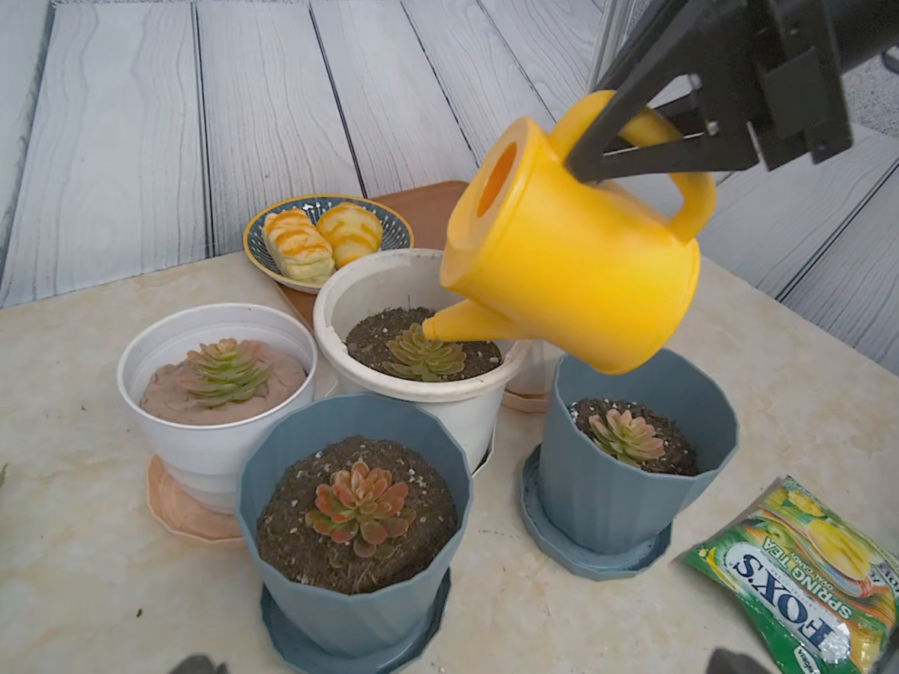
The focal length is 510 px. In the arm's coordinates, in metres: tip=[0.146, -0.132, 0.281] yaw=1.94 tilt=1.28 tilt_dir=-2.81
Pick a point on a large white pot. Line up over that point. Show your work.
Large white pot: pixel (401, 391)
Going straight down, the gripper lands: below the image
Offset right in the image ≈ -0.014 m
Offset up in the image ≈ 0.199 m
Image right, in the arm's axes = (cos(yaw), sin(yaw)) = (cos(1.94), sin(1.94)) = (-0.361, 0.933)
Image up, in the arm's axes = (-sin(yaw), cos(yaw)) = (-0.933, -0.361)
Move = offset right × image right + offset up × image up = -0.014 × (-0.361, 0.933) + 0.199 × (-0.933, -0.361) = (-0.181, -0.085) m
Goal = tip + move = (0.146, -0.132) + (-0.181, -0.085) = (-0.035, -0.217) m
Distance to move = √((-0.181)² + (-0.085)²) = 0.200 m
Lined up to begin with (within 0.02 m)? 0.200 ≥ 0.02, so no
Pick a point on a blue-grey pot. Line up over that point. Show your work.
Blue-grey pot: pixel (638, 496)
Going straight down, the gripper lands: below the image
Offset right in the image ≈ 0.147 m
Offset up in the image ≈ 0.163 m
Image right, in the arm's axes = (cos(yaw), sin(yaw)) = (cos(1.94), sin(1.94)) = (-0.361, 0.933)
Image up, in the arm's axes = (-sin(yaw), cos(yaw)) = (-0.933, -0.361)
Move = offset right × image right + offset up × image up = 0.147 × (-0.361, 0.933) + 0.163 × (-0.933, -0.361) = (-0.205, 0.078) m
Goal = tip + move = (0.146, -0.132) + (-0.205, 0.078) = (-0.059, -0.054) m
Distance to move = √((-0.205)² + 0.078²) = 0.219 m
Lined up to begin with (within 0.02 m)? 0.219 ≥ 0.02, so no
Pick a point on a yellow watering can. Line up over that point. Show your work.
Yellow watering can: pixel (574, 273)
Going straight down, the gripper lands: below the image
Offset right in the image ≈ 0.066 m
Offset up in the image ≈ 0.186 m
Image right, in the arm's axes = (cos(yaw), sin(yaw)) = (cos(1.94), sin(1.94)) = (-0.361, 0.933)
Image up, in the arm's axes = (-sin(yaw), cos(yaw)) = (-0.933, -0.361)
Move = offset right × image right + offset up × image up = 0.066 × (-0.361, 0.933) + 0.186 × (-0.933, -0.361) = (-0.197, -0.006) m
Goal = tip + move = (0.146, -0.132) + (-0.197, -0.006) = (-0.051, -0.138) m
Distance to move = √((-0.197)² + (-0.006)²) = 0.197 m
Lined up to begin with (within 0.02 m)? 0.197 ≥ 0.02, so no
